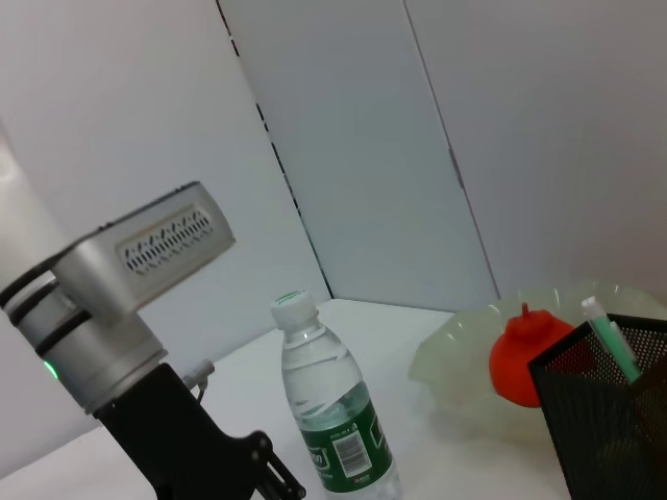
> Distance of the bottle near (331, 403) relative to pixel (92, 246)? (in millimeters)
209 millimeters
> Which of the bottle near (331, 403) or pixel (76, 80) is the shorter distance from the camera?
the bottle near (331, 403)
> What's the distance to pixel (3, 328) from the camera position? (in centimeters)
85.3 centimeters
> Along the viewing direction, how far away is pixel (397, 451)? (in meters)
0.558 meters
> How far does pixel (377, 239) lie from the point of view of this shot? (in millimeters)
895 millimeters
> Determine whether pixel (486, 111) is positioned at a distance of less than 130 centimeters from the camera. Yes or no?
yes
